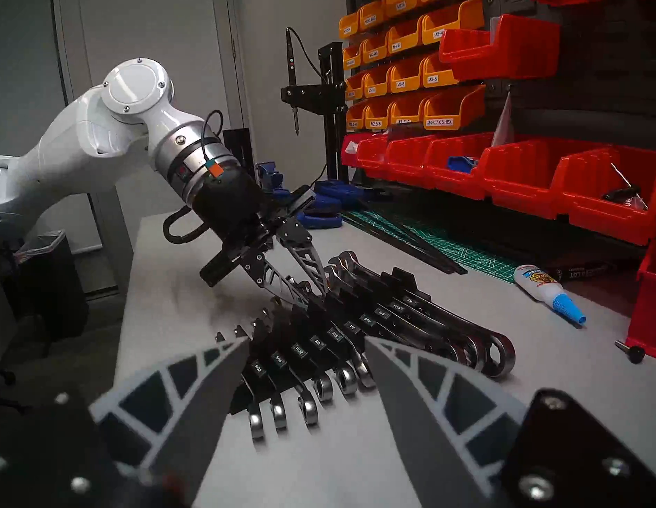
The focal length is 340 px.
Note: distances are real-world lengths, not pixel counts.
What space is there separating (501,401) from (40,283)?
7.806 feet

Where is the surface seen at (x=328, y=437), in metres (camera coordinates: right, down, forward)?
(0.001, 0.126, 0.224)

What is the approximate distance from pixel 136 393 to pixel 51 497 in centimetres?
3.2

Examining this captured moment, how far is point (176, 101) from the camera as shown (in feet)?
6.752

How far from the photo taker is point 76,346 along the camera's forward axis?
5.890 feet

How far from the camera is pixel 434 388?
0.086 meters

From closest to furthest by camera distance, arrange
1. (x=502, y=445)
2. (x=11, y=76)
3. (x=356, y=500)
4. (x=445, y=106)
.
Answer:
(x=502, y=445), (x=356, y=500), (x=445, y=106), (x=11, y=76)

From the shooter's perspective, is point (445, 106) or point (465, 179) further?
point (445, 106)

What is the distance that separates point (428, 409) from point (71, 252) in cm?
271.7

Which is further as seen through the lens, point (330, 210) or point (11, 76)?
point (11, 76)

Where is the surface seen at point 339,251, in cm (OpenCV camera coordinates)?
(1.9, -0.4, 54.2)

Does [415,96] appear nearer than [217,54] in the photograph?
Yes

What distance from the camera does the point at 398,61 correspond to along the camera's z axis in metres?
0.698

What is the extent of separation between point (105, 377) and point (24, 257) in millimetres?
866

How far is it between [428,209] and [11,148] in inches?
96.58

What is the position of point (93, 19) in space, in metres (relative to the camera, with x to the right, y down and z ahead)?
(-1.417, -1.439, 1.687)

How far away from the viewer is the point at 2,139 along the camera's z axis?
1.661 metres

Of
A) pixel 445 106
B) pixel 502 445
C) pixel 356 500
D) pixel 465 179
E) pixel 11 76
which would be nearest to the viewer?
pixel 502 445

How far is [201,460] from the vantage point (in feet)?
0.268

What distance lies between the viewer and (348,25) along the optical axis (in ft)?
2.532

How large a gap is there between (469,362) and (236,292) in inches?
11.36

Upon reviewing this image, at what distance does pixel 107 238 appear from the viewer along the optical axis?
2.148 metres

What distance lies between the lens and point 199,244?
2.038 feet
